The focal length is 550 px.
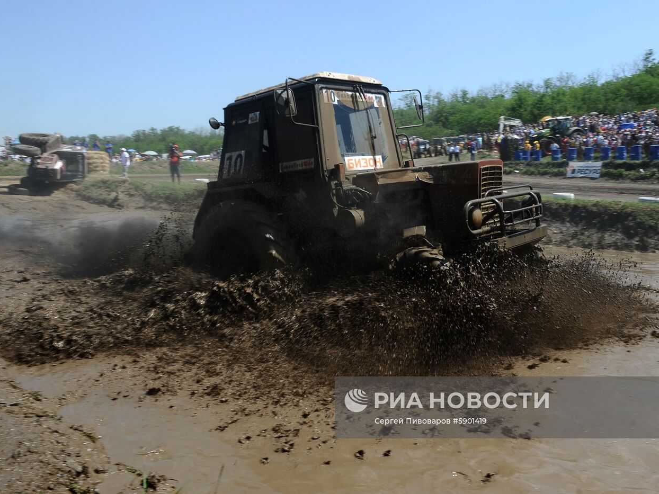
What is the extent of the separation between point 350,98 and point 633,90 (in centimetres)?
4049

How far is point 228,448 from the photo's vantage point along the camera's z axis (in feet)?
11.9

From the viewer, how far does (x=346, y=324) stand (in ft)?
15.9

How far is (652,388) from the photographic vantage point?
4.18 metres

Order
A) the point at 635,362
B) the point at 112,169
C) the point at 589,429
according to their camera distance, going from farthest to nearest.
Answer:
1. the point at 112,169
2. the point at 635,362
3. the point at 589,429

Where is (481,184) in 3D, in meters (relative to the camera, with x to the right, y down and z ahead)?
(1.47, -0.61, 5.35)

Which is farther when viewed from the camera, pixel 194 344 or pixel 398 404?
pixel 194 344

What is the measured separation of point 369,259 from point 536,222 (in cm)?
202

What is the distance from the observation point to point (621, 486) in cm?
299

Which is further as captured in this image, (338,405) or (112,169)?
(112,169)

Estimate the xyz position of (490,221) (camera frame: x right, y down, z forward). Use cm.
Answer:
(161, -26, 554)

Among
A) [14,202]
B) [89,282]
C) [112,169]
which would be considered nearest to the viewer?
[89,282]

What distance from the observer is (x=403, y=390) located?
4.23m

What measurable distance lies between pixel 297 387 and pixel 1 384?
92.3 inches

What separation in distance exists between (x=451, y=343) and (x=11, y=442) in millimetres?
3210

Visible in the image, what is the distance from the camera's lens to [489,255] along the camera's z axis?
5.10 meters

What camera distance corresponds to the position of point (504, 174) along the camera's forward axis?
22993mm

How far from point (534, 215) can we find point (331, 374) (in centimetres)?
305

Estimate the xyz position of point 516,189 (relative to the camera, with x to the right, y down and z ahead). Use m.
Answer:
(2.43, -0.74, 7.18)

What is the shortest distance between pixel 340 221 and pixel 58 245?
7573mm

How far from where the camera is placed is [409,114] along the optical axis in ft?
119

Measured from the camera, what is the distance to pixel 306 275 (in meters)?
5.55

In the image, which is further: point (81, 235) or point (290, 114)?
point (81, 235)
